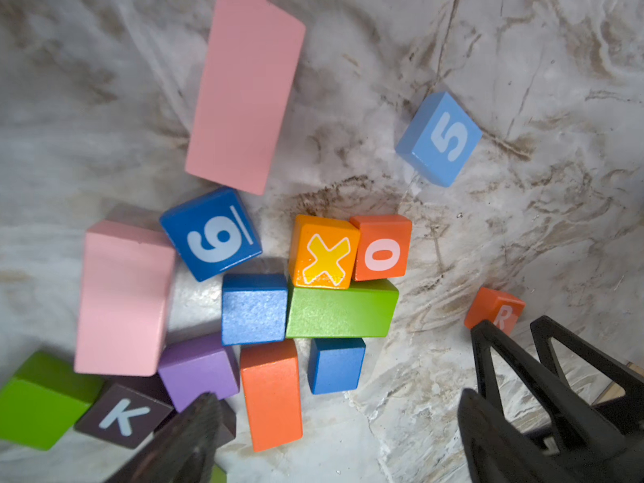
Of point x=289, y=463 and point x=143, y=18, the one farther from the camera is point x=289, y=463.
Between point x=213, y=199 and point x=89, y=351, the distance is 7.7 cm.
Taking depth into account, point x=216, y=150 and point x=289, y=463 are 19.7 cm apart.
